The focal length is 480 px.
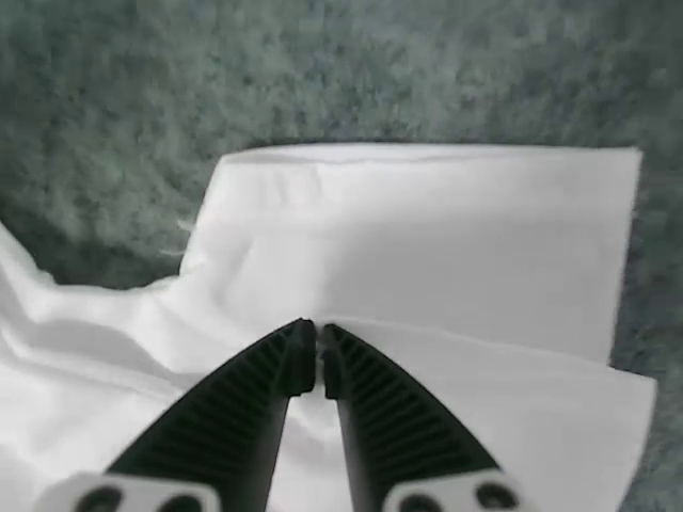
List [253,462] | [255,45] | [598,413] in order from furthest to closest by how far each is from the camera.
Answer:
[598,413]
[255,45]
[253,462]

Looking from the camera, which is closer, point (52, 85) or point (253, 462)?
point (253, 462)

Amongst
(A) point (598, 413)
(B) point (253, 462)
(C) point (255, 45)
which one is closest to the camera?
(B) point (253, 462)

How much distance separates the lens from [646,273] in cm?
14.0

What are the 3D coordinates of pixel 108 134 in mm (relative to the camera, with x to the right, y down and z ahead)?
(-61, -30, 121)

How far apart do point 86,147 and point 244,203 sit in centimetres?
4.1

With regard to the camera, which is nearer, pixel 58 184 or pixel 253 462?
pixel 253 462

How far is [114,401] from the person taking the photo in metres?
0.13

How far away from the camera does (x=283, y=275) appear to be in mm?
133

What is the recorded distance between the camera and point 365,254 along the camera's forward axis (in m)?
0.13

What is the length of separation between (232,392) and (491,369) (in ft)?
0.27

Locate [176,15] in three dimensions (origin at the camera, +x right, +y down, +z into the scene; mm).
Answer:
(-41, -57, 113)

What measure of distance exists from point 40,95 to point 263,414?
0.09m

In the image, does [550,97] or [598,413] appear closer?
[550,97]

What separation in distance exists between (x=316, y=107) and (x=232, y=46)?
0.95 inches

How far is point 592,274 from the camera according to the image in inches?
5.48

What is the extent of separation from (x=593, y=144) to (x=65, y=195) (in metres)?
0.14

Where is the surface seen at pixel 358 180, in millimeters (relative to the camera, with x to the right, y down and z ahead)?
(2, -20, 127)

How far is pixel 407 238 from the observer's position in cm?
13.3

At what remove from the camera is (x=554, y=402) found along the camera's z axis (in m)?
0.15

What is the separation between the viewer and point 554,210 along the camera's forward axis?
133 millimetres

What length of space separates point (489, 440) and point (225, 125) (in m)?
0.12

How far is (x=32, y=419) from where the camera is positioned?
0.432ft
